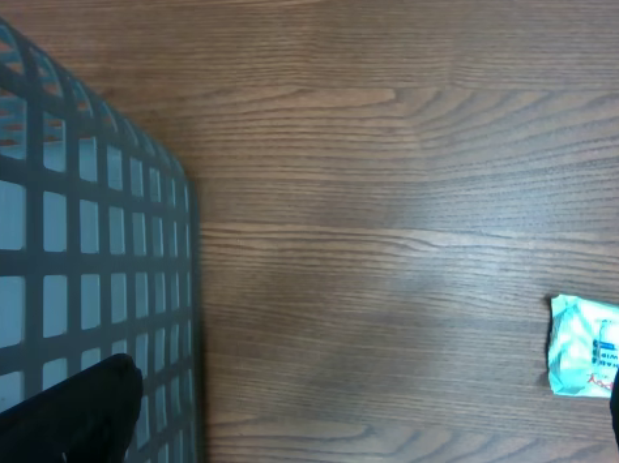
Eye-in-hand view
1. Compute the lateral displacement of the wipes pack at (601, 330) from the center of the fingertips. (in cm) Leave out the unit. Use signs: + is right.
+17.7
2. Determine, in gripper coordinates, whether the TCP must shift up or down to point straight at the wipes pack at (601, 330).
down
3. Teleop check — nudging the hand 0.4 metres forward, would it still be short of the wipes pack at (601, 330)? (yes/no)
no
